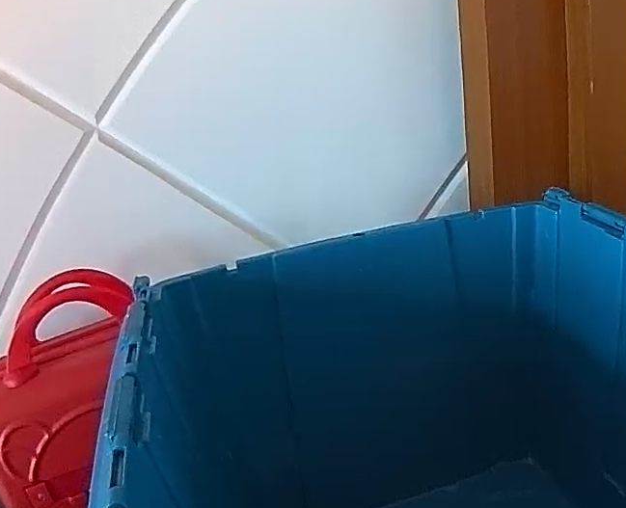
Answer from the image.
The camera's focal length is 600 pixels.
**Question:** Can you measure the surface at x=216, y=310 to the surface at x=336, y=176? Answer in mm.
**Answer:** 283 millimetres

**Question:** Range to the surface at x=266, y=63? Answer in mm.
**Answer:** 666 millimetres

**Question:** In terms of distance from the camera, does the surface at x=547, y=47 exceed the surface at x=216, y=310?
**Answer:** yes

